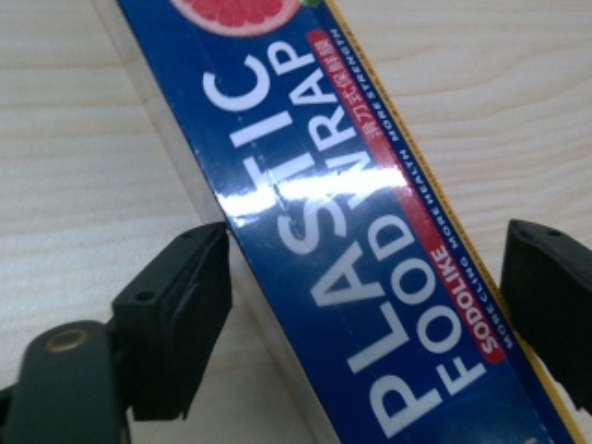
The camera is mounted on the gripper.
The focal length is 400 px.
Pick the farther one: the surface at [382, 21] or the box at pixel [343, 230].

the surface at [382, 21]

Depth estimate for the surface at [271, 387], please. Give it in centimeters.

It's 12.6 cm away.

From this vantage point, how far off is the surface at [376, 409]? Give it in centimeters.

The surface at [376, 409] sits about 7.9 cm away.

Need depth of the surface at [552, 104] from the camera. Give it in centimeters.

It's roughly 18.1 cm from the lens.

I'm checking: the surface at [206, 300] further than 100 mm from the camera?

no

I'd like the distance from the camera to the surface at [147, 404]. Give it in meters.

It's roughly 0.069 m from the lens.

